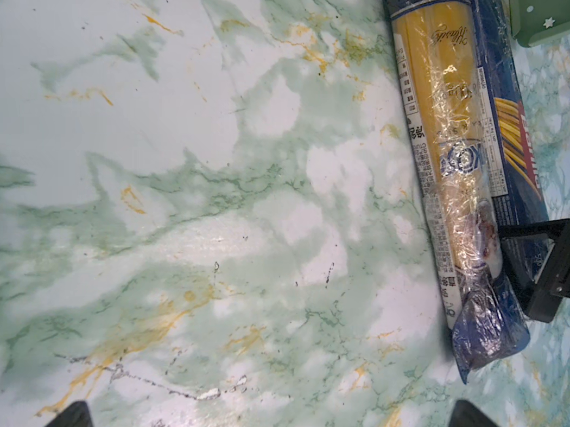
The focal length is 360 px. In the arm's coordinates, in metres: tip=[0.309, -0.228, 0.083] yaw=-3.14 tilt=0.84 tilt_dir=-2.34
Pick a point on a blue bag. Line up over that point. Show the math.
Blue bag: pixel (453, 145)
Where the gripper would land: (158, 358)
Error right in the image ≈ 0.199 m
Error up in the image ≈ 0.109 m
Image right, in the arm's axes = (cos(yaw), sin(yaw)) = (cos(-3.14), sin(-3.14)) = (-1.000, -0.002)
Image up, in the arm's axes = (-sin(yaw), cos(yaw)) = (0.002, -1.000)
Move = error right × image right + error up × image up = 0.199 × (-1.000, -0.002) + 0.109 × (0.002, -1.000) = (-0.199, -0.109) m
Target = tip + move = (0.309, -0.228) + (-0.199, -0.109) = (0.110, -0.337) m
Distance to move = √((-0.199)² + (-0.109)²) = 0.227 m
Lined up before moving (within 0.02 m)? 0.227 ≥ 0.02, so no
